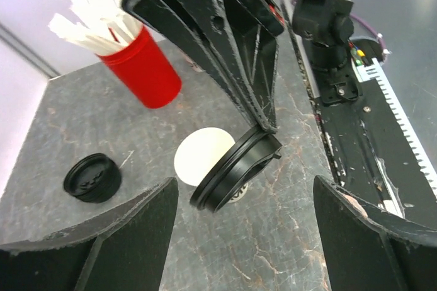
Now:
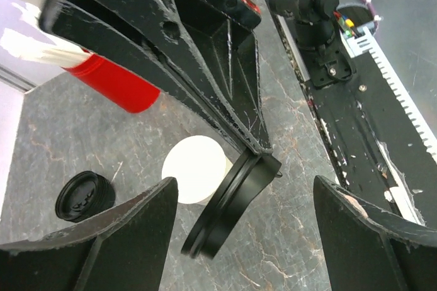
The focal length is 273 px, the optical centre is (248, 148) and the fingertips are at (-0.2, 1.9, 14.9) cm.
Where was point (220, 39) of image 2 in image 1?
[250, 39]
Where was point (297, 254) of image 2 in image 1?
[290, 252]
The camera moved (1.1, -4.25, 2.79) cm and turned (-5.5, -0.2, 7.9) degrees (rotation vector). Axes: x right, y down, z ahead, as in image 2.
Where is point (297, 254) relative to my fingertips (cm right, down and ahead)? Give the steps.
Same point in image 1: (290, 252)
Lens distortion: small
Without the rotation = (290, 252) rotated by (5.5, 0.2, -7.9) degrees = (301, 217)
Shift in y = 217 - 254 = -37 px
Pixels from centre = 217 - 148 = 69 px
Depth = (focal length * move down - pixels from centre * move ahead) / shift = (273 * (-4.25) - 69 * 2.79) / (-37) = (-1160.25 - 192.51) / (-37) = -1352.76 / (-37) = 36.6 cm
Right of the camera ≈ 6.7 cm
Down from the camera ≈ 14.2 cm
From the fingertips = (right, down, depth) - fingertips = (6.7, 14.2, 36.6) - (-0.2, 1.9, 14.9) = (6.9, 12.3, 21.7) cm
Between the fingers? no
